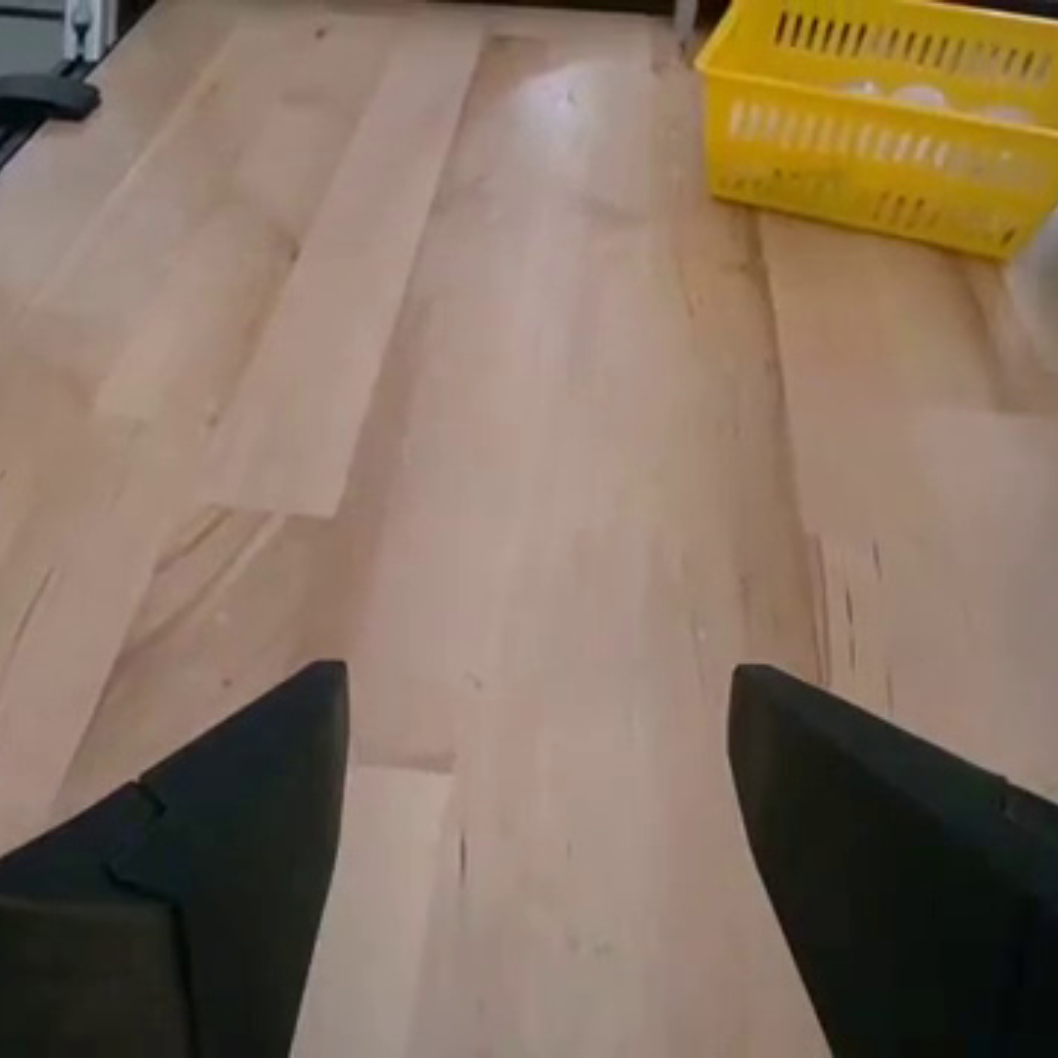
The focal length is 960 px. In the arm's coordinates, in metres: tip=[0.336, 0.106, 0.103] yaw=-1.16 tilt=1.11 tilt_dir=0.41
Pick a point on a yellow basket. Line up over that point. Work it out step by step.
Yellow basket: at (906, 119)
Going straight down, the gripper lands at: (517, 1018)
Offset right in the image ≈ 0.151 m
Offset up in the image ≈ 0.294 m
Image right, in the arm's axes = (cos(yaw), sin(yaw)) = (cos(-1.16), sin(-1.16)) = (0.399, -0.917)
Image up, in the arm's axes = (-sin(yaw), cos(yaw)) = (0.917, 0.399)
Move = offset right × image right + offset up × image up = 0.151 × (0.399, -0.917) + 0.294 × (0.917, 0.399) = (0.330, -0.021) m
Target = tip + move = (0.336, 0.106) + (0.330, -0.021) = (0.666, 0.085) m
Length of the move = √(0.330² + (-0.021)²) = 0.331 m
Lined up before moving (within 0.02 m)? 0.331 ≥ 0.02, so no
